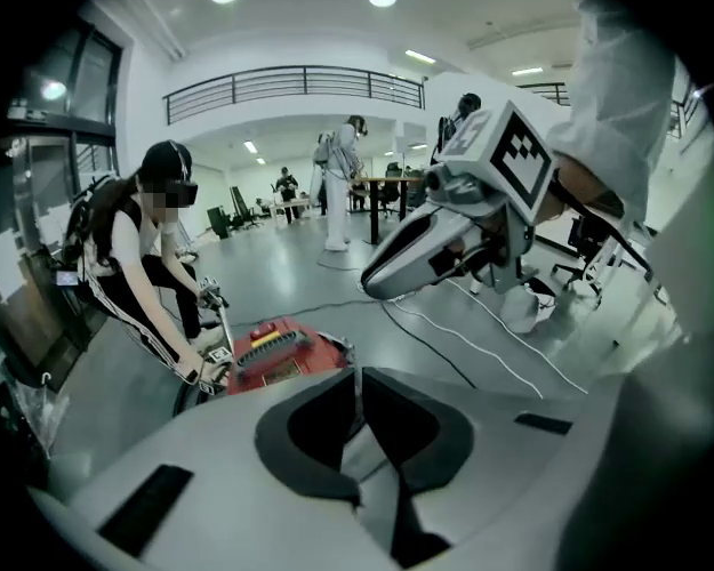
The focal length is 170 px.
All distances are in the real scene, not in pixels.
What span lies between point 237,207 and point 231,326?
7514mm

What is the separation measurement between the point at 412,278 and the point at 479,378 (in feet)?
2.583

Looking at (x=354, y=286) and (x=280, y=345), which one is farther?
(x=354, y=286)

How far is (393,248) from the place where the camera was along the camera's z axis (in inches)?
6.89

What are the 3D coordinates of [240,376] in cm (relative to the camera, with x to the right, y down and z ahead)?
(-19.4, 15.1, 23.7)

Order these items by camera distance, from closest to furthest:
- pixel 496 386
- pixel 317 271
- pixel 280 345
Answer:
pixel 280 345, pixel 496 386, pixel 317 271

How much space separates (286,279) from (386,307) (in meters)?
0.935

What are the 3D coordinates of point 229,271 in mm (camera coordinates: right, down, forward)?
(-1491, -164, 1747)

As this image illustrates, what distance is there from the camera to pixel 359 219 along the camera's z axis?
3482mm

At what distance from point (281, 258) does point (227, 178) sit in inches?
279.16

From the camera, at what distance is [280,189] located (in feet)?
13.731

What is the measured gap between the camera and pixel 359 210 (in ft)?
14.337

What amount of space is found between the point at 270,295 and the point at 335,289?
0.517 meters

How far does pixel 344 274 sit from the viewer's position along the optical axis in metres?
1.478

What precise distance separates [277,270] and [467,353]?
1709 millimetres

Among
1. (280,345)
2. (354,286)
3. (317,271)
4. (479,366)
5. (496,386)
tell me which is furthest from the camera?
(317,271)

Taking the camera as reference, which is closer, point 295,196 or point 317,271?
point 317,271

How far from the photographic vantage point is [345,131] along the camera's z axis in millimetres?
1398

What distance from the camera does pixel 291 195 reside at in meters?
4.353

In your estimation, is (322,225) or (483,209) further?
(322,225)

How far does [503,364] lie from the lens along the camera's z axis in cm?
62.6

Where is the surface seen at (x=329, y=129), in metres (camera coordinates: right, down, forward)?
(-0.790, -4.397, 3.836)

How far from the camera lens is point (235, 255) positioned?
2.237 meters
